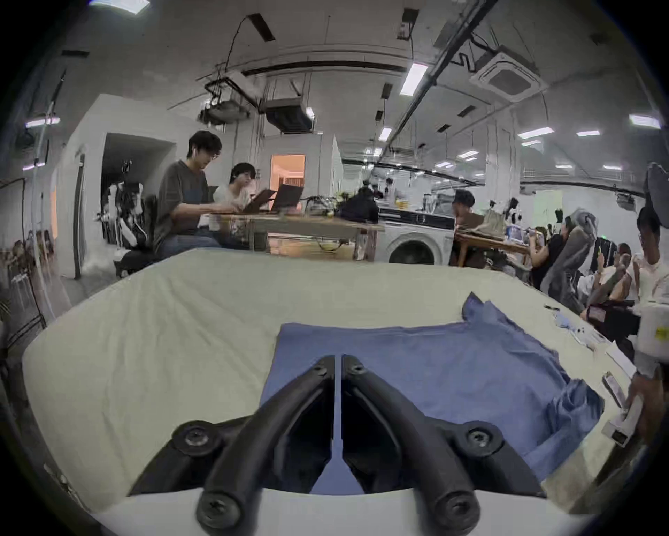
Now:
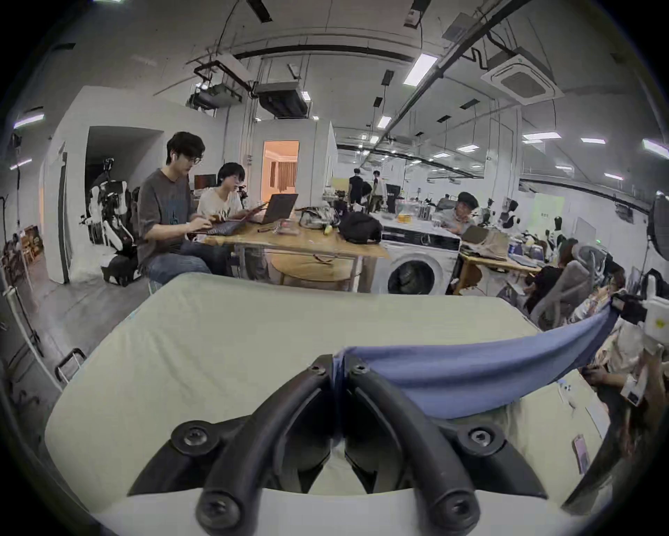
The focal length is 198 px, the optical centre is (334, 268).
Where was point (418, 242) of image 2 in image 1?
[414, 221]
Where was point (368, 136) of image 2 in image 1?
[372, 150]
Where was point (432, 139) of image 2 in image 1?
[434, 149]
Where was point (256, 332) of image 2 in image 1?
[260, 276]
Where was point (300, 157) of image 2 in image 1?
[306, 171]
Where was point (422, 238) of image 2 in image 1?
[418, 218]
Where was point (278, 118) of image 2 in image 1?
[284, 133]
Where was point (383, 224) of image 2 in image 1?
[380, 206]
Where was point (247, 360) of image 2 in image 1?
[248, 289]
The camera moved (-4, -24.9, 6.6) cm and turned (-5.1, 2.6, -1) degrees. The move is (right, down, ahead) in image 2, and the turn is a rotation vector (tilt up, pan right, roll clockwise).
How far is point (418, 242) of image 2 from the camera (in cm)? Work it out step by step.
Same point in image 1: (414, 221)
Lens distortion: small
Corrected for the turn = (414, 221) rotated by (5.1, -2.6, 1) degrees = (407, 204)
Parallax in y = 204 − 242 = -38 px
Pixels from centre = 204 − 268 = -64 px
Depth = (focal length × move down − pixels from centre × move ahead) / parallax = (198 × (-24.9) − (-64) × 6.6) / (-38) = (-4930.2 − (-422.4)) / (-38) = -4507.8 / (-38) = 118.6 cm
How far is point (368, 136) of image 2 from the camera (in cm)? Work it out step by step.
Same point in image 1: (372, 150)
Lens distortion: too large to triangulate
Depth by eye ≈ 665.1 cm
